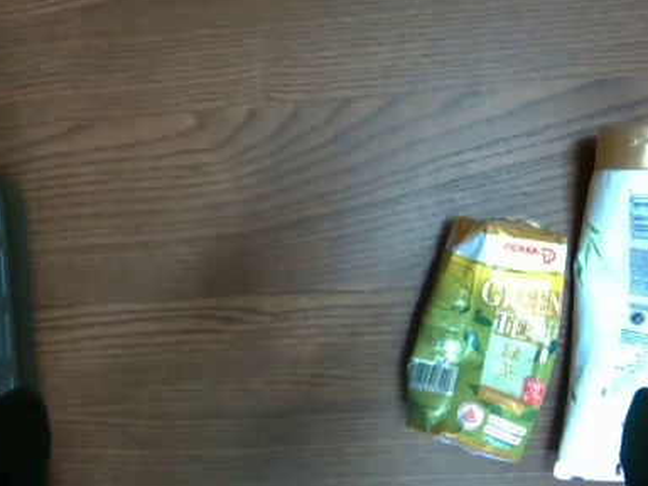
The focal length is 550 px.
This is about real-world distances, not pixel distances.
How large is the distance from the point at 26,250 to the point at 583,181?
36.9 cm

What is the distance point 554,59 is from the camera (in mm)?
349

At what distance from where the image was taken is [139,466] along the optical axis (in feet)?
1.185

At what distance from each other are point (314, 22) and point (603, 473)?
331 mm

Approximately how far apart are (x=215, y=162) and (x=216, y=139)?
0.016m

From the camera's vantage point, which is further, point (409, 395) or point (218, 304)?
point (218, 304)

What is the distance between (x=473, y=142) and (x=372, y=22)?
0.103 metres

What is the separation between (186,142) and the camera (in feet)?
1.192

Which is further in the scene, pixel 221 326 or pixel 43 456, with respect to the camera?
pixel 221 326

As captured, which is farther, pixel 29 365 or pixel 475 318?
pixel 29 365

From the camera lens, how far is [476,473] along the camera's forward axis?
34.8 centimetres

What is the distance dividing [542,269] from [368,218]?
0.362ft

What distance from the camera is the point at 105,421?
1.192 ft

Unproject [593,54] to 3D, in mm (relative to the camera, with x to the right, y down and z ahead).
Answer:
(174, -122, 347)

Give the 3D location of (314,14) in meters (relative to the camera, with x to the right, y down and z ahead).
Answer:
(-0.006, -0.152, 0.359)

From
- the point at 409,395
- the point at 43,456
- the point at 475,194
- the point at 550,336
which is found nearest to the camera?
the point at 43,456

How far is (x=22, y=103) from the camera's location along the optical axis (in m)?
0.371

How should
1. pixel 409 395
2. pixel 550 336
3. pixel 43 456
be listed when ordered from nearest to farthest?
1. pixel 43 456
2. pixel 550 336
3. pixel 409 395

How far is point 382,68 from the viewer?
0.356 meters

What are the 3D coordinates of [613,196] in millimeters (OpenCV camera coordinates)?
(164, -26, 309)

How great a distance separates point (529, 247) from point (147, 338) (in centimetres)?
24.4

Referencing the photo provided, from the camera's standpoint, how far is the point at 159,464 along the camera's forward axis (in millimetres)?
360

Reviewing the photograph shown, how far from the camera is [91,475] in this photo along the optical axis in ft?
1.192
